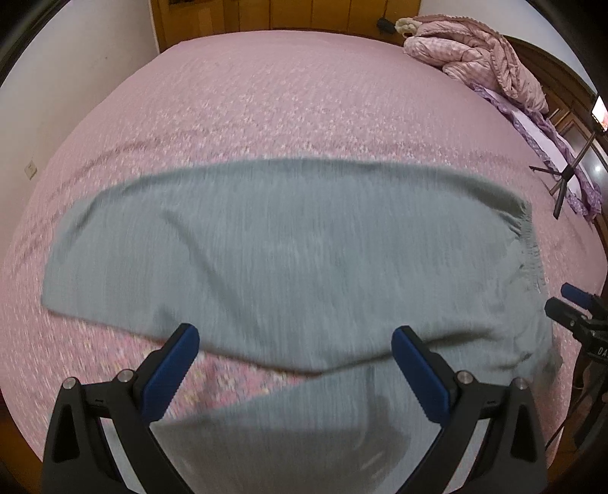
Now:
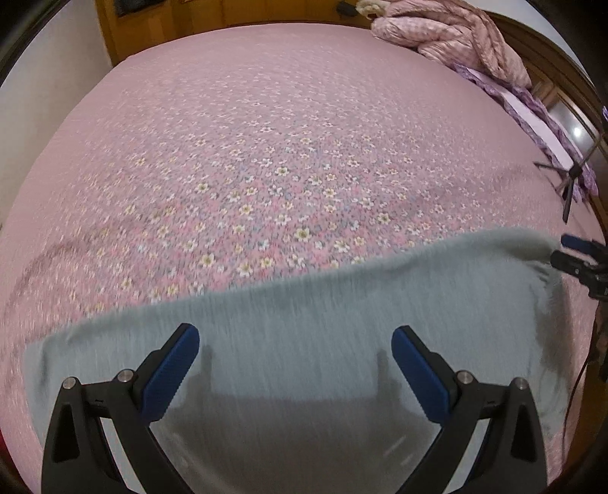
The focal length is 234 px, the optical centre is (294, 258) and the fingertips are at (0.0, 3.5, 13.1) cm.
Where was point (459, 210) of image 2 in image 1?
[429, 161]
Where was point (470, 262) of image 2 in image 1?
[430, 184]
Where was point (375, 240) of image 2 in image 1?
[354, 156]
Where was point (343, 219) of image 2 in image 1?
[335, 143]
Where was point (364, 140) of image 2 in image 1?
[361, 112]
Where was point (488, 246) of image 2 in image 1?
[450, 177]
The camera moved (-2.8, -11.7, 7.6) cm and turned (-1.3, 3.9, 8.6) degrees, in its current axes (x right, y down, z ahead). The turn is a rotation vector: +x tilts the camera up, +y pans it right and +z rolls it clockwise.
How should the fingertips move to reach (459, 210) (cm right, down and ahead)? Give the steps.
Same point in image 1: (429, 161)
Lens distortion: too large to triangulate
Depth by eye ≈ 20.1 cm
Right of the camera ≈ 17.6 cm
Down from the camera ≈ -5.2 cm
Offset = (right, down, depth) − fingertips = (17.6, -5.2, 20.1) − (0.0, 3.5, 13.1) = (17.6, -8.7, 7.0) cm
Would closing now pinch that exact spot? no
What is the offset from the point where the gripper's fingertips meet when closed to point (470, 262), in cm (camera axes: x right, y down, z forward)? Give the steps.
Same point in image 1: (430, 184)
Lens distortion: too large to triangulate
Depth by eye ≈ 15.3 cm
Right of the camera ≈ 14.4 cm
Down from the camera ≈ 0.3 cm
Offset = (right, down, depth) − fingertips = (14.4, 0.3, 15.3) − (0.0, 3.5, 13.1) = (14.4, -3.2, 2.2) cm
Would closing now pinch that exact spot? no
